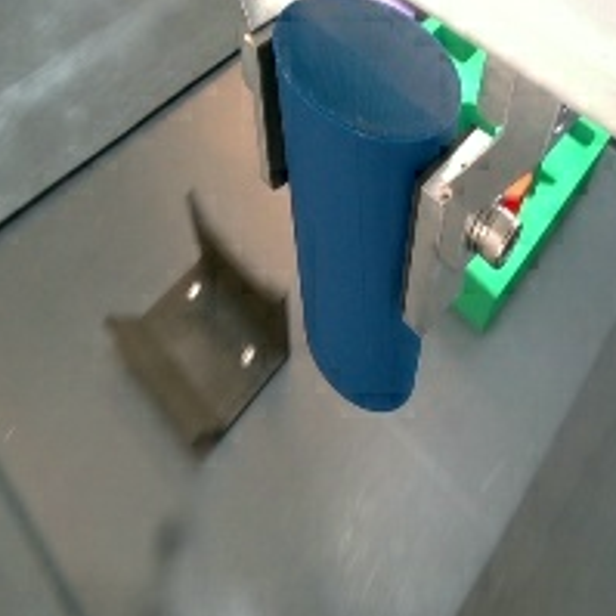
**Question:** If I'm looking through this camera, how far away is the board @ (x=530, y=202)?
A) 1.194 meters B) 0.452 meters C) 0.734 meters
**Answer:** B

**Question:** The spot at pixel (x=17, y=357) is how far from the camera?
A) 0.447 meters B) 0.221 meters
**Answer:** A

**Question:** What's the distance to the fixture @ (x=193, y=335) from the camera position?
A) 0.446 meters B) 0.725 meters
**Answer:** A

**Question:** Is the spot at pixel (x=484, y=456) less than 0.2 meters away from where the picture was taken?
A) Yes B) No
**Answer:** B

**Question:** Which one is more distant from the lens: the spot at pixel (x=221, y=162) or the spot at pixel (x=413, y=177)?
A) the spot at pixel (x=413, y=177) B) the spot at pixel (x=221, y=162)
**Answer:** B

